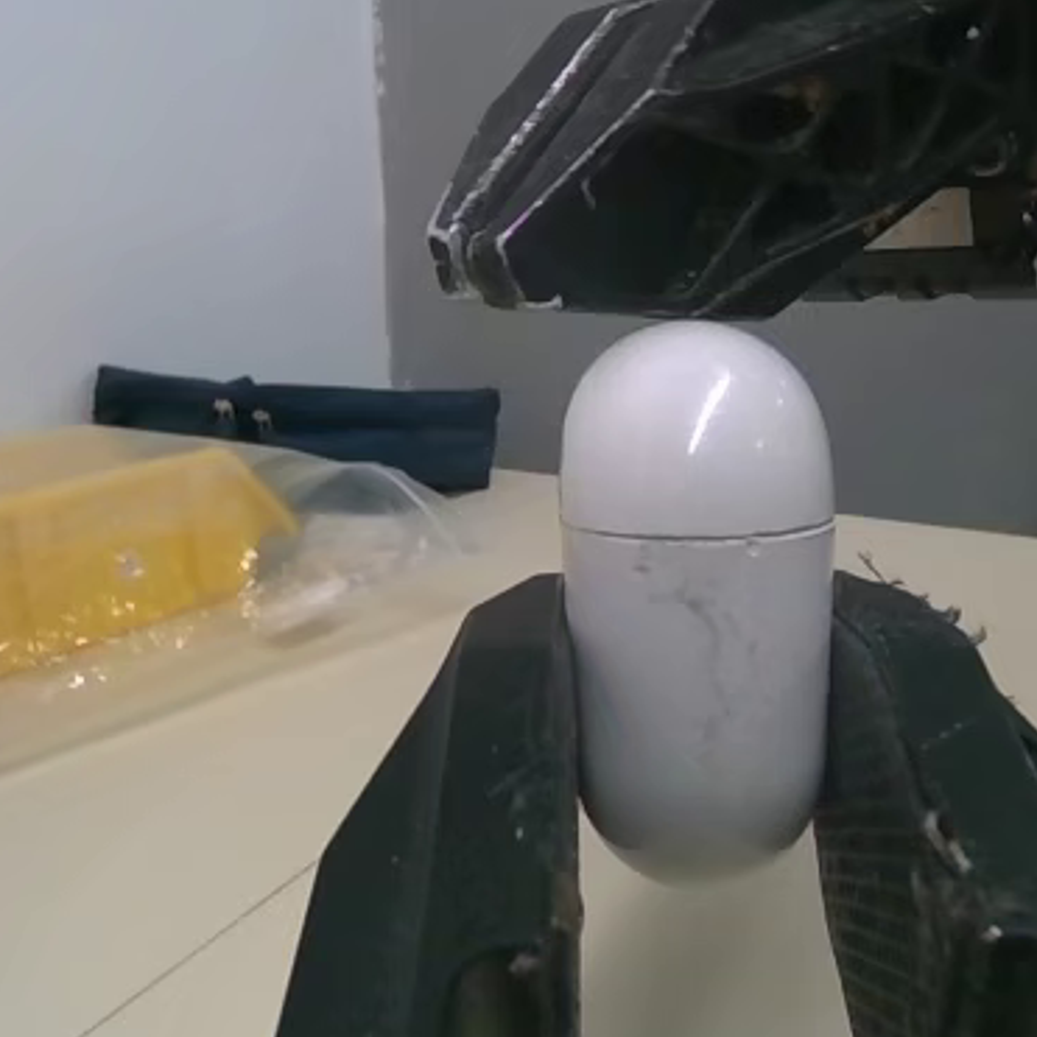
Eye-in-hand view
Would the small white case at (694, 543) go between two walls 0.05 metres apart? Yep
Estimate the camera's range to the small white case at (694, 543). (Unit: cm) 7.5 centimetres
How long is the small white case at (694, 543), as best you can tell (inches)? 1.6 inches
